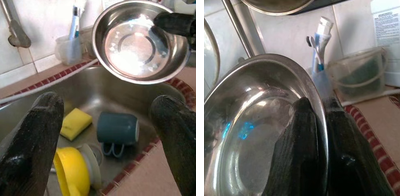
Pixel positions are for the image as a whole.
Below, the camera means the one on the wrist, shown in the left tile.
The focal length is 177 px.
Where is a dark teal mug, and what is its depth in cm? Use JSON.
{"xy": [117, 128], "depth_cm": 41.5}
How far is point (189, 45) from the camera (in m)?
0.248
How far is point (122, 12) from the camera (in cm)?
28.5
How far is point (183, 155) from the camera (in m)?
0.069
